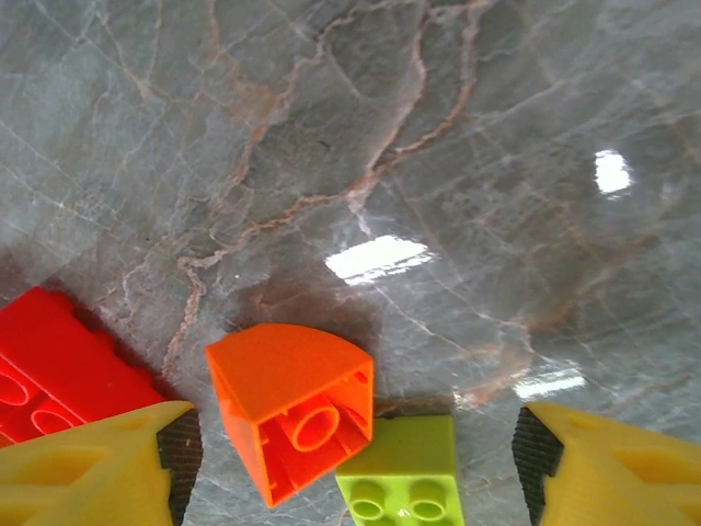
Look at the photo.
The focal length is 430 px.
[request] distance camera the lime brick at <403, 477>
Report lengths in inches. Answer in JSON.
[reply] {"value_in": 4.3}
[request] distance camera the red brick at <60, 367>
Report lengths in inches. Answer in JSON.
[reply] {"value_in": 4.3}
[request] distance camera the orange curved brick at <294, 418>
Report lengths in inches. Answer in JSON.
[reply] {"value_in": 3.9}
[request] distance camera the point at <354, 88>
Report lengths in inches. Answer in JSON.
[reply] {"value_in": 3.2}
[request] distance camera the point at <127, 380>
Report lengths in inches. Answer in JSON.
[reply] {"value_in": 4.8}
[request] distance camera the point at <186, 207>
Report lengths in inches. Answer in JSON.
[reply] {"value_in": 3.9}
